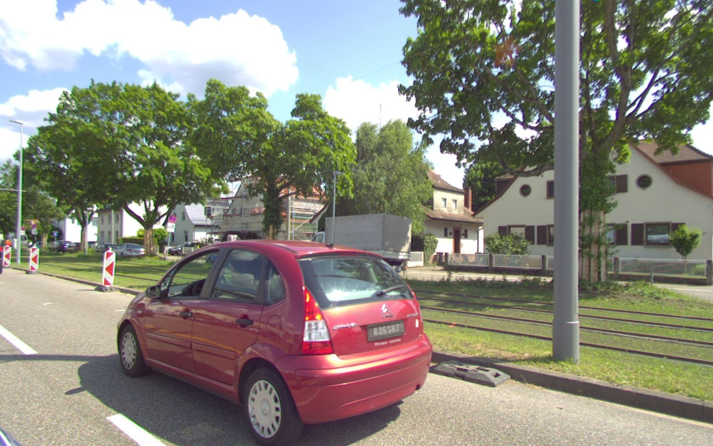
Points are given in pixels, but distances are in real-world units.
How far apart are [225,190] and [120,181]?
7.96 m

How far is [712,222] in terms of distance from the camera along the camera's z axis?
22.2 m

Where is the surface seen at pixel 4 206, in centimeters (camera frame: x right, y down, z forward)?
(-5454, -241, 6676)

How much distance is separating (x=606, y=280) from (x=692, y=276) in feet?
25.7

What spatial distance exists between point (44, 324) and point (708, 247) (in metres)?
27.7

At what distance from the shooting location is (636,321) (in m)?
8.59

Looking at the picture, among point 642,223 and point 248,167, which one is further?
point 642,223

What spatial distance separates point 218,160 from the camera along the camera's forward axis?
22706 mm

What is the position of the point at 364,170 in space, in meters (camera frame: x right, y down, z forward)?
(0.58, -3.73, 31.91)

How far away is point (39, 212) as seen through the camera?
59.3 m

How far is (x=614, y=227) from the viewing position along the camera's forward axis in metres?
13.6

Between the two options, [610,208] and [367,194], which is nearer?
[610,208]

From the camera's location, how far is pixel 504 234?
25.7 meters

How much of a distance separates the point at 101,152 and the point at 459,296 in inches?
1306

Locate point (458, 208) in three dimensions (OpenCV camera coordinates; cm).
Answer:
(902, -121, 3825)

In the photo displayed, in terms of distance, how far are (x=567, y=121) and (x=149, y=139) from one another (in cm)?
3460

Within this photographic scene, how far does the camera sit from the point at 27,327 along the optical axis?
23.3ft

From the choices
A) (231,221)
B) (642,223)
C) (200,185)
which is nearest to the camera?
(642,223)

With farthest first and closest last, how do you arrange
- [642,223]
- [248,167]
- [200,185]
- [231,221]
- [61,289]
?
1. [231,221]
2. [200,185]
3. [642,223]
4. [248,167]
5. [61,289]

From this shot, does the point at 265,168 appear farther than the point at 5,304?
Yes

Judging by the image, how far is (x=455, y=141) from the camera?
1941cm

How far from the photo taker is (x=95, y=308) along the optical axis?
9.56 m

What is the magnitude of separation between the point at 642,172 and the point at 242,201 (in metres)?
39.6
